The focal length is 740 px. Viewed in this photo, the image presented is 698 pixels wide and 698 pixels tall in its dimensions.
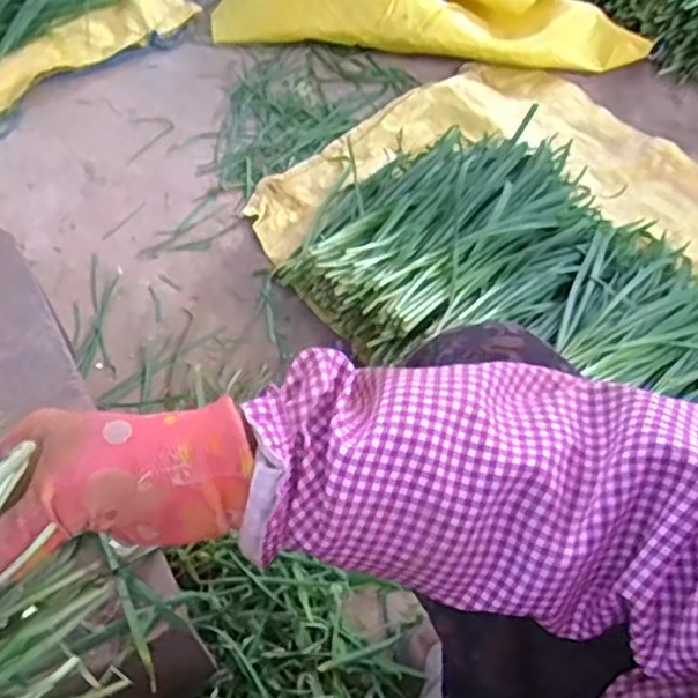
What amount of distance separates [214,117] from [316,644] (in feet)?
2.61

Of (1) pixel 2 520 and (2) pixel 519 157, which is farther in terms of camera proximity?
(2) pixel 519 157

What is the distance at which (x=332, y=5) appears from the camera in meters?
1.16

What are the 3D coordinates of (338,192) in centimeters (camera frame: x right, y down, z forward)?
(-1.9, -20.3, 102.7)

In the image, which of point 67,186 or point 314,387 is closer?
point 314,387

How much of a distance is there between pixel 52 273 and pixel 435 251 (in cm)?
48.8

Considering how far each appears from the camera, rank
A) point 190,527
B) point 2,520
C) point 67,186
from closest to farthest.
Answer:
point 2,520, point 190,527, point 67,186

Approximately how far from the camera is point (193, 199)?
104.1cm

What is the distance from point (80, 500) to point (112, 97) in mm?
996

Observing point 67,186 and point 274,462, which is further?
point 67,186

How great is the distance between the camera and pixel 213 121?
3.710ft

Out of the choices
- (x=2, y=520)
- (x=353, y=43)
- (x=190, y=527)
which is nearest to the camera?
(x=2, y=520)

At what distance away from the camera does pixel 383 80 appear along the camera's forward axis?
3.931ft

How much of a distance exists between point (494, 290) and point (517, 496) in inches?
20.65

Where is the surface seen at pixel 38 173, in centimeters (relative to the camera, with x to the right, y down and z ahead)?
(-43.9, -24.0, 105.3)

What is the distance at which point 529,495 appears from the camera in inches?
12.81

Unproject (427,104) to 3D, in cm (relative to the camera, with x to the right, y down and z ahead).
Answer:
(10.9, -35.0, 114.7)

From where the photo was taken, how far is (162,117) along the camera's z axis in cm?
113.4

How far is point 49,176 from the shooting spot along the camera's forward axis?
1052 mm

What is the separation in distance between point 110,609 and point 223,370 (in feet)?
1.35

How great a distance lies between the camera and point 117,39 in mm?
1228

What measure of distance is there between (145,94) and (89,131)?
105mm

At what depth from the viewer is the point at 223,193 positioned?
1.05 meters
